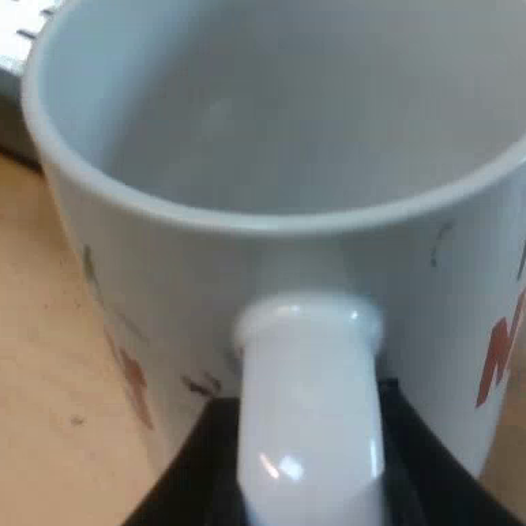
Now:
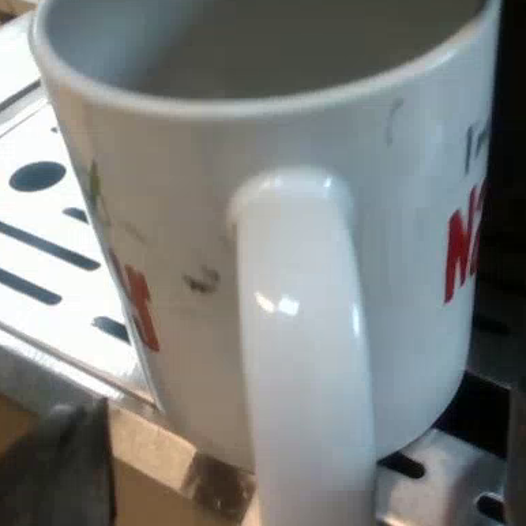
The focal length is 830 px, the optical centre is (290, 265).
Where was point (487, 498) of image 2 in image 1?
hidden
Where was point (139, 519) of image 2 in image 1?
hidden
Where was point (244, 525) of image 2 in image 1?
hidden
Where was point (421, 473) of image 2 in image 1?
hidden
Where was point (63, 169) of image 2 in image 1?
out of view
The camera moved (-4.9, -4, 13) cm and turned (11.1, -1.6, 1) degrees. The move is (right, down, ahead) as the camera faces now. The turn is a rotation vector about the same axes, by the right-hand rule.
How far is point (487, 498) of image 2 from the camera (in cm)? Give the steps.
Same point in image 1: hidden, so can't triangulate
Depth ≈ 17.7 cm
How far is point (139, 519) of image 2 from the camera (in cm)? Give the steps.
Same point in image 1: hidden, so can't triangulate
Depth ≈ 20.9 cm
